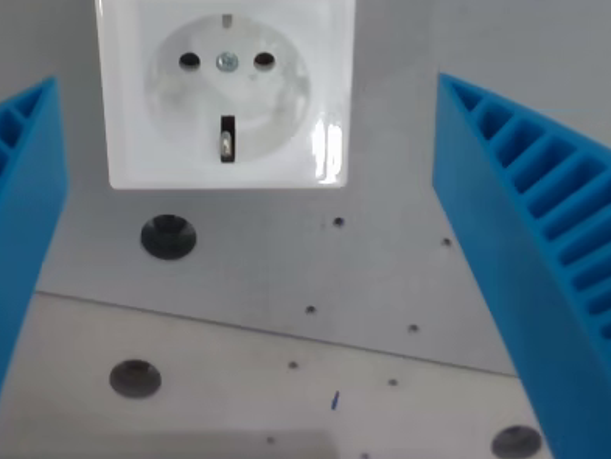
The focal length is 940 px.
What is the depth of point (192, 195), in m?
0.297
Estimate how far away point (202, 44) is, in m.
0.234
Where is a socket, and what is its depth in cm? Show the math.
Location: (226, 5)
Edge pixels: (100, 47), (352, 47)
Size in pixels = 352 - 100 = 252 px
Real size ≈ 6.0 cm
Depth = focal length * real size / size in pixels = 940 * 6.0 / 252 = 22.4 cm
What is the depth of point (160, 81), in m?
0.234
